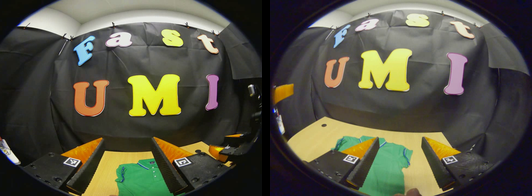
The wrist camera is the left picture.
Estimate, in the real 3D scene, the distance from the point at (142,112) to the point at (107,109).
About 21.1cm, straight-line.
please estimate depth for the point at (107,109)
Somewhere near 51.3cm.
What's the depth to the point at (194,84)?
Around 50.7cm.
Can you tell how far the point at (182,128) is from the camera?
About 49.1cm from the camera.
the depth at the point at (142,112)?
It's about 51.0cm away.
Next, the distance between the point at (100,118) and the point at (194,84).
Around 69.7cm.
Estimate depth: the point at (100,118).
I'd estimate 51.4cm.
